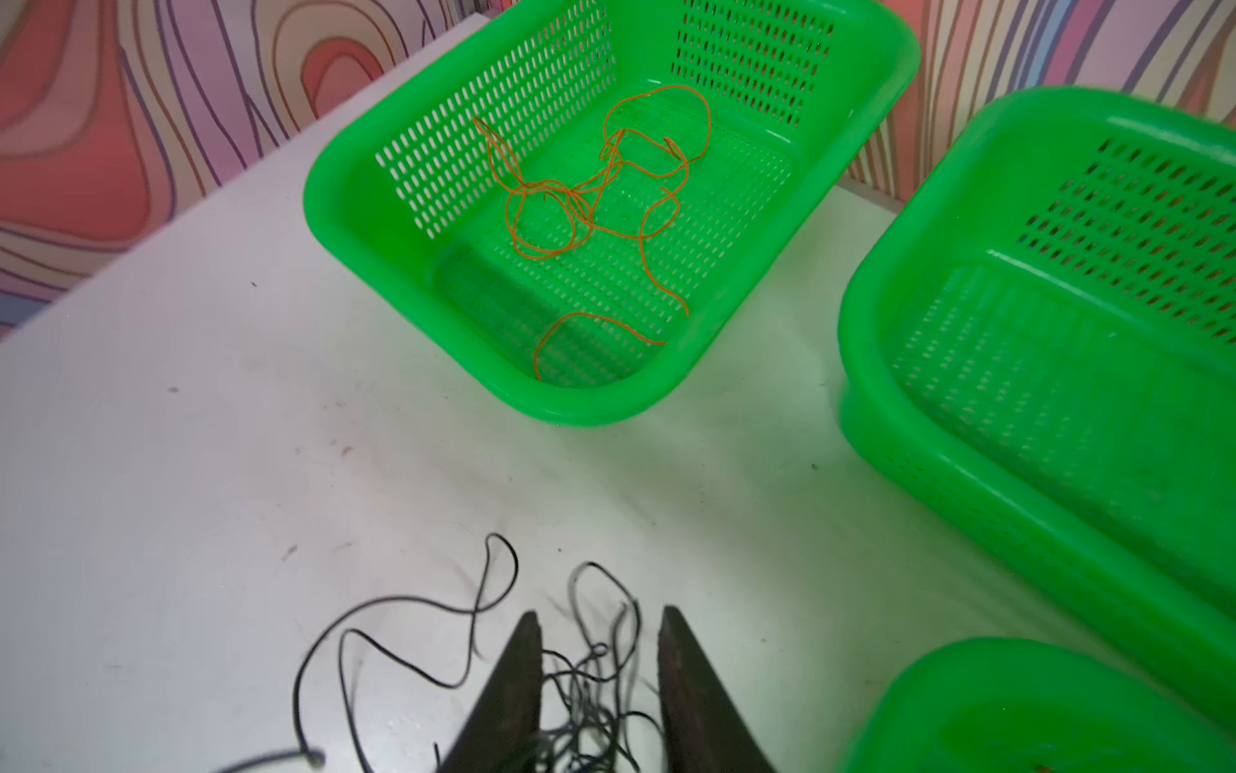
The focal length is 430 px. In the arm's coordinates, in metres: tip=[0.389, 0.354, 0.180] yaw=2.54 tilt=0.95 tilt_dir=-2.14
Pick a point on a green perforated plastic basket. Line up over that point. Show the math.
Green perforated plastic basket: at (998, 704)
Where the gripper would land: (605, 629)
Gap right in the picture ≈ 0.135 m
Gap up in the picture ≈ -0.021 m
Picture right, in the arm's axes = (cos(yaw), sin(yaw)) = (cos(2.54), sin(2.54)) = (-0.824, 0.566)
Picture up, in the arm's axes = (-sin(yaw), cos(yaw)) = (-0.566, -0.824)
Move = gap right · picture right + gap up · picture up = 0.135 · (-0.824, 0.566) + (-0.021) · (-0.566, -0.824) = (-0.099, 0.094) m
Goal = tip + move = (0.389, 0.354) + (-0.099, 0.094) = (0.290, 0.448) m
Length of the move = √((-0.099)² + 0.094²) = 0.137 m
Already lined up (within 0.02 m)? 0.137 ≥ 0.02, so no
